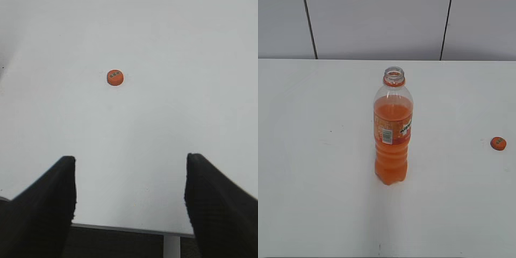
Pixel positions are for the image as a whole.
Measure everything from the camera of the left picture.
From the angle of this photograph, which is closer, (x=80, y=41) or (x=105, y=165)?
(x=105, y=165)

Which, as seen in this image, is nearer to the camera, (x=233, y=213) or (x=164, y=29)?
(x=233, y=213)

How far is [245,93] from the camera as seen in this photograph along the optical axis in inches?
18.22

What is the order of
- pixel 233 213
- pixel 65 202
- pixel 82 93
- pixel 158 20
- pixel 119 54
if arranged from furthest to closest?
pixel 158 20
pixel 119 54
pixel 82 93
pixel 65 202
pixel 233 213

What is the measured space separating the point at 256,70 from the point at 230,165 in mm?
221

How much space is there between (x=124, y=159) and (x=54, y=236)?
296mm

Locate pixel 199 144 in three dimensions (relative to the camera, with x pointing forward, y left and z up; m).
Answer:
(0.403, -0.108, -0.023)

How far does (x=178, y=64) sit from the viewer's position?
500 mm

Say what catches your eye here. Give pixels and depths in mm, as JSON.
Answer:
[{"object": "cap", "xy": [115, 78], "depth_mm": 457}]

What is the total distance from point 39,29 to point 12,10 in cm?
9.7

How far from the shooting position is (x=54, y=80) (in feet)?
1.545

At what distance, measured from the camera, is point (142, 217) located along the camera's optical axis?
0.343 meters

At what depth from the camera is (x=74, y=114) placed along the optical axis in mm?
430

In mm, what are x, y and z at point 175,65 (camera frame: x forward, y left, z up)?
(498, -90, 122)

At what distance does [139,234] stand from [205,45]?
1.251 feet

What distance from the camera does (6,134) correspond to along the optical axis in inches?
16.04

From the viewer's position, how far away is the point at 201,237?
0.101 m

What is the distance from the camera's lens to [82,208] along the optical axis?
34.7cm
